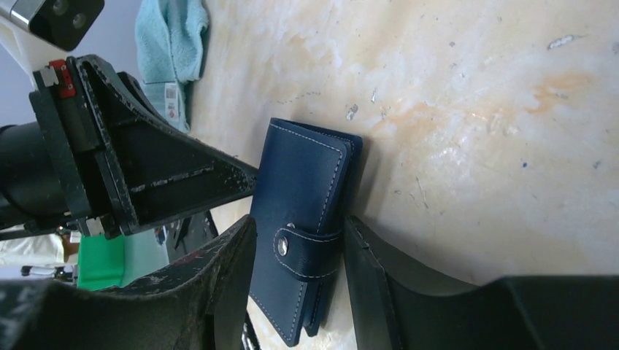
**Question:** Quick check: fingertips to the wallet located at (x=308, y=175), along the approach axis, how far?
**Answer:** 0.7 in.

